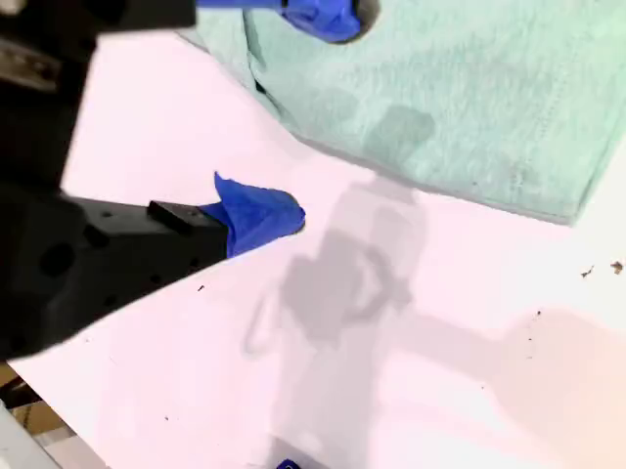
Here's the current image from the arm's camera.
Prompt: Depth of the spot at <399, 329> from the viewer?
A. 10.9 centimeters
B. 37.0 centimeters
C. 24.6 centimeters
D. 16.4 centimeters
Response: D. 16.4 centimeters

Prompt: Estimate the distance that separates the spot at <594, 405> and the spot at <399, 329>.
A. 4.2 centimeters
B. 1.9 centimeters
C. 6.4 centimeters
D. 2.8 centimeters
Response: C. 6.4 centimeters

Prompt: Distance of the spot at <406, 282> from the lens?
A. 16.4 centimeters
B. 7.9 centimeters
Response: A. 16.4 centimeters

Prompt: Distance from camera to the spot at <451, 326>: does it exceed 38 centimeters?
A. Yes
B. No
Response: B. No

